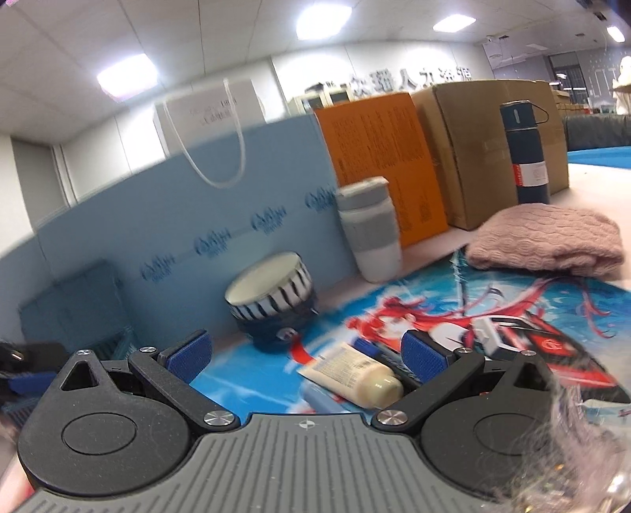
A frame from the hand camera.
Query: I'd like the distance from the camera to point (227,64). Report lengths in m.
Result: 3.26
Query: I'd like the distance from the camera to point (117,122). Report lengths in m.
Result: 3.10
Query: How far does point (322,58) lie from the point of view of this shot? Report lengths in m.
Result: 3.57
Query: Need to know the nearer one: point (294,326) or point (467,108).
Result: point (294,326)
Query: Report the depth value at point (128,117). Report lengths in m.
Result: 3.13
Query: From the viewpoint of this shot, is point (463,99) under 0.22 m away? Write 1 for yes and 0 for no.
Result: 0
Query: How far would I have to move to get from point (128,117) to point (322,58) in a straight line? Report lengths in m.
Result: 2.87
